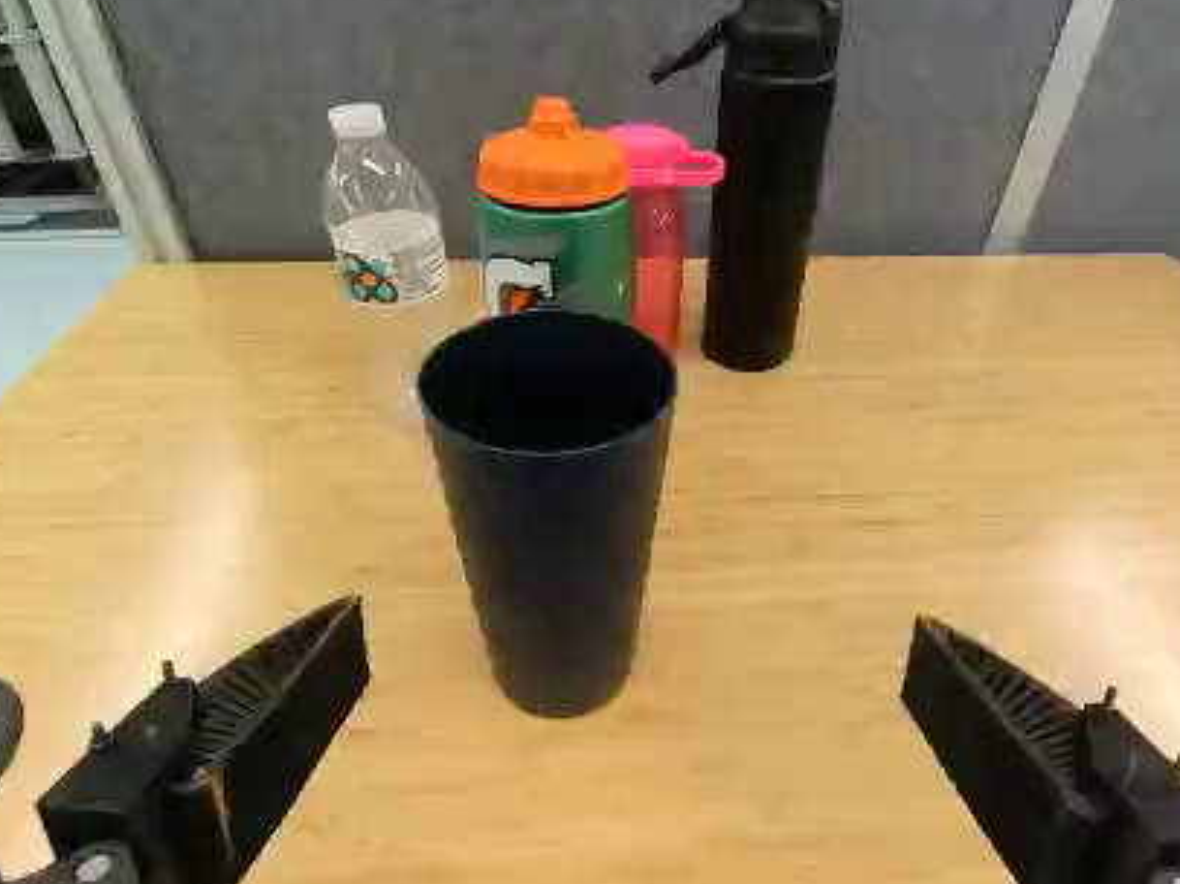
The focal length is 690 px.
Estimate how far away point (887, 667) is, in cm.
34.8
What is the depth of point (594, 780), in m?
0.302
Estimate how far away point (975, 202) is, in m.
0.726
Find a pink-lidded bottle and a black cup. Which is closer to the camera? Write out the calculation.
Pink-lidded bottle: pixel (661, 164), depth: about 44.1 cm
Black cup: pixel (544, 405), depth: about 29.4 cm
Comparison: 29.4 < 44.1
Closer to the camera: black cup
